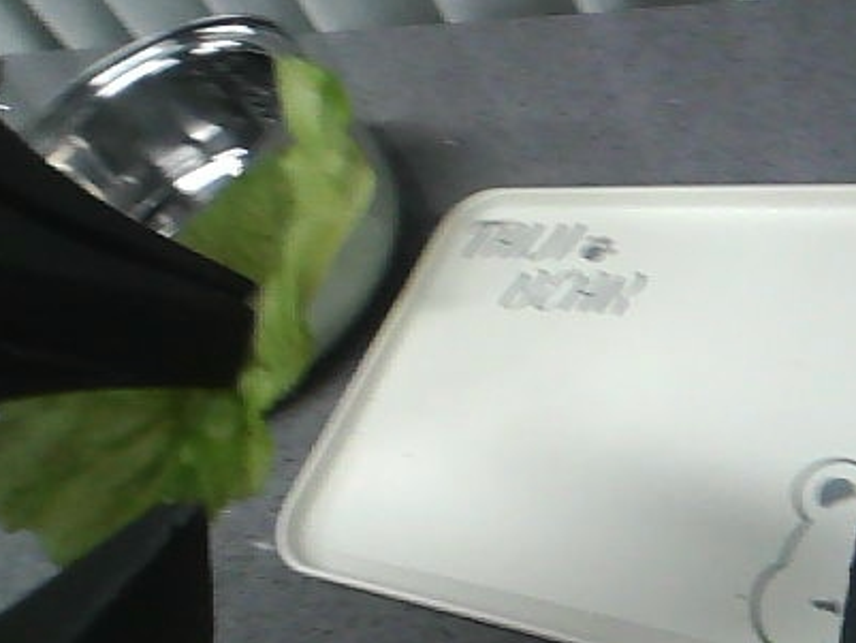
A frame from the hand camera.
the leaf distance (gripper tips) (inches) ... 6.5
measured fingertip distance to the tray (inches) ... 15.8
